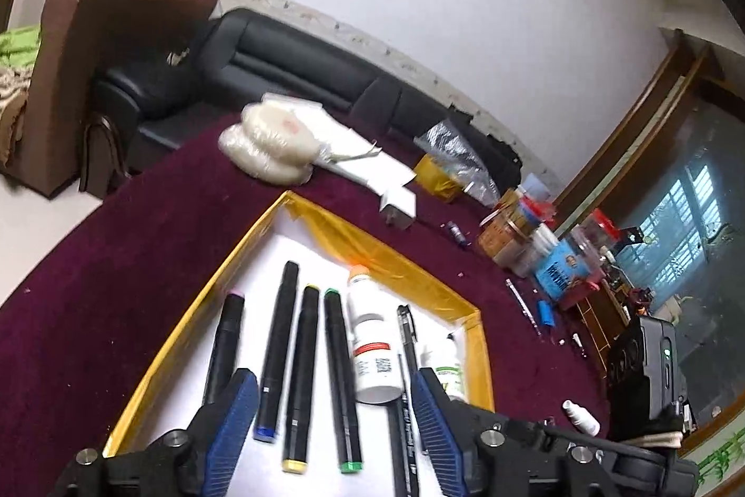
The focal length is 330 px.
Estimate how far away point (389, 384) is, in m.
0.204
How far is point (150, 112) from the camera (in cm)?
88.7
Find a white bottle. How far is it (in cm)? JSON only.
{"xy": [377, 376], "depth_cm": 20.6}
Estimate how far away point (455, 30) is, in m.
1.160
